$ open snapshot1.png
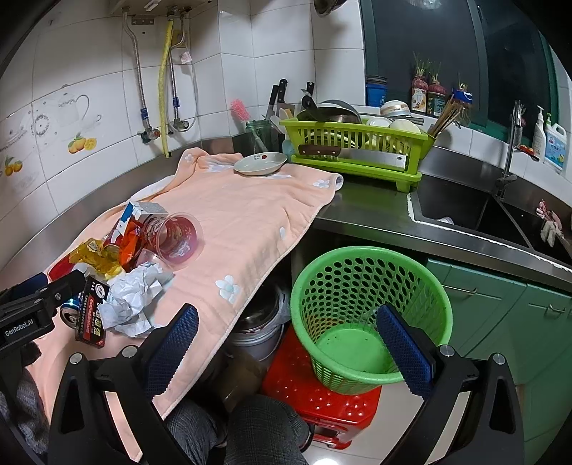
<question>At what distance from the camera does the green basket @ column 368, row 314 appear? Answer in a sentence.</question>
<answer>It's about 48.6 cm away.</answer>
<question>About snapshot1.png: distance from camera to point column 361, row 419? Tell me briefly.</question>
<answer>Close to 34.1 cm.</answer>
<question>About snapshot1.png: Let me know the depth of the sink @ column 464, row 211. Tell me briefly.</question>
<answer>Around 67.0 cm.</answer>
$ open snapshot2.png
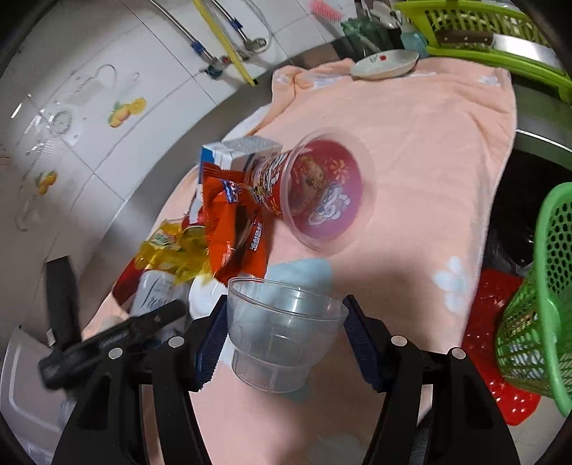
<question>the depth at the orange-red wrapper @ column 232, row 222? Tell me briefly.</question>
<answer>15.9 cm.</answer>
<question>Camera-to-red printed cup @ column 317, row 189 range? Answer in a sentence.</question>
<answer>It's about 19.8 cm away.</answer>
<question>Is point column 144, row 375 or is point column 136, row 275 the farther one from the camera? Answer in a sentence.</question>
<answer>It's point column 136, row 275.</answer>
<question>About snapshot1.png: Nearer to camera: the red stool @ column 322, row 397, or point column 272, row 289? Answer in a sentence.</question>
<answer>The red stool @ column 322, row 397 is closest.</answer>
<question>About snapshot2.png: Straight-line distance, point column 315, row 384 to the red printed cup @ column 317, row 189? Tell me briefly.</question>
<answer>Around 16.2 cm, point to point.</answer>
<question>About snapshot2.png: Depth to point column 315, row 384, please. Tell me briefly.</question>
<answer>Depth: 12.6 cm.</answer>
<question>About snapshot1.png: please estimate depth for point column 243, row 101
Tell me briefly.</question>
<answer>75.8 cm.</answer>
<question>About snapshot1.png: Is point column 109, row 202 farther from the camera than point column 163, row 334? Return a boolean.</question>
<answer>True</answer>
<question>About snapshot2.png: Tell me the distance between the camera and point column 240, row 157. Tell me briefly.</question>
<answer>About 19.3 cm from the camera.</answer>
